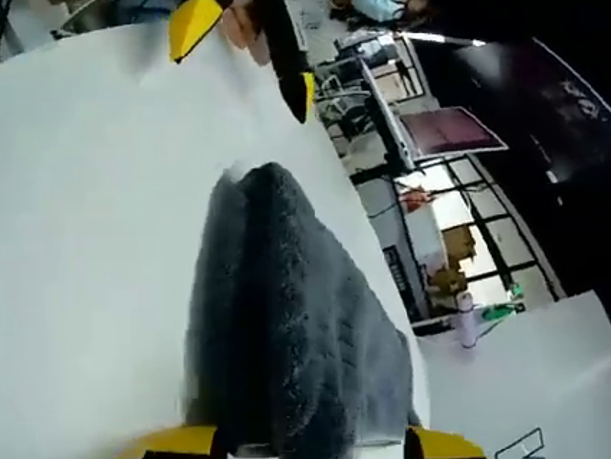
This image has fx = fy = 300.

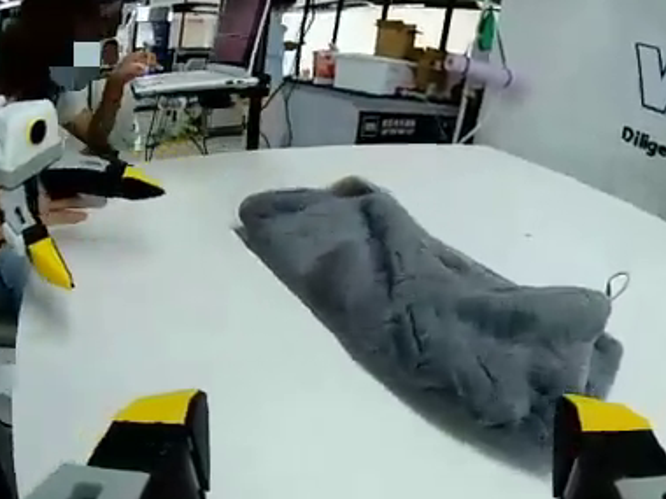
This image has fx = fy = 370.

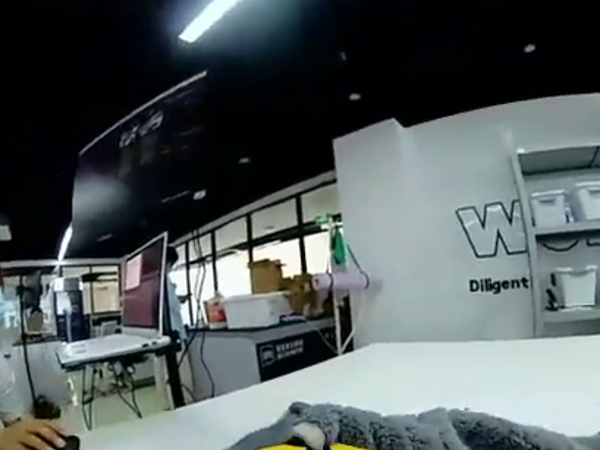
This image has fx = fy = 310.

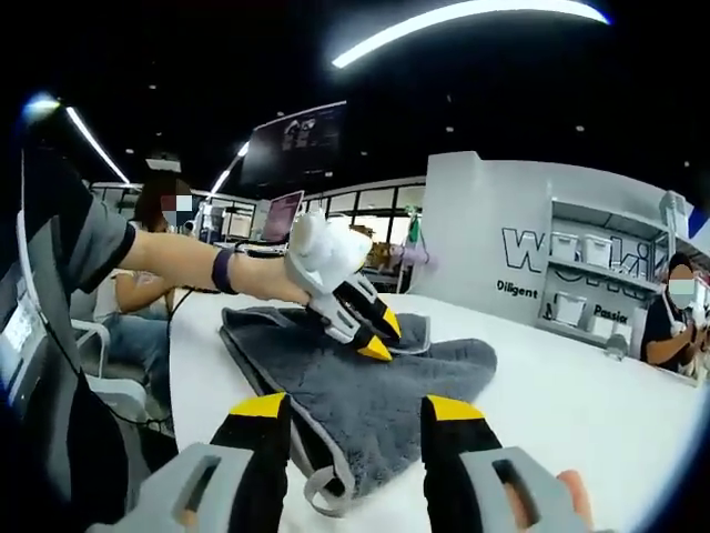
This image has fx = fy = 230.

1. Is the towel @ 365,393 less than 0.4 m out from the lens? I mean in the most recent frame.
yep
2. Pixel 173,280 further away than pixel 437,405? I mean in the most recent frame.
yep
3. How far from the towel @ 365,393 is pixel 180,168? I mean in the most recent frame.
approx. 6.38 m
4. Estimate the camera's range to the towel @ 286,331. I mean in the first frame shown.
approx. 0.13 m
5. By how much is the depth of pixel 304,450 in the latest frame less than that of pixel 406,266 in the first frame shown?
2.10 m
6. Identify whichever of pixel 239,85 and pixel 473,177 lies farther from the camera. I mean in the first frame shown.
pixel 473,177
